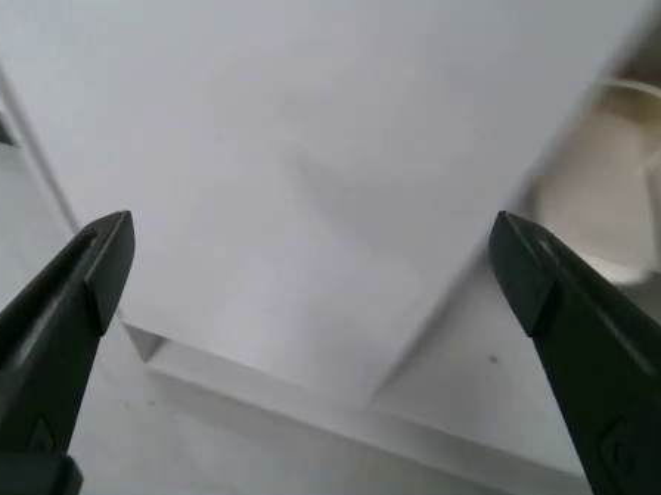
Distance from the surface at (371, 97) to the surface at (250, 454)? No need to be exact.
Roughly 52 cm

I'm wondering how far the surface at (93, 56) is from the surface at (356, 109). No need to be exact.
Roughly 13 cm

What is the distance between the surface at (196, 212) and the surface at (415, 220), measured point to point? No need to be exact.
Roughly 14 cm

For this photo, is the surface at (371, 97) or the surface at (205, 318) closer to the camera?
The surface at (371, 97)

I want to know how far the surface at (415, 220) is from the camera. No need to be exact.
Roughly 26 cm

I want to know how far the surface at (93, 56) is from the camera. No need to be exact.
Roughly 22 cm

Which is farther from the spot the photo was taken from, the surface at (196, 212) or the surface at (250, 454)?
The surface at (250, 454)

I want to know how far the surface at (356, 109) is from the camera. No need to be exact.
Roughly 22 cm

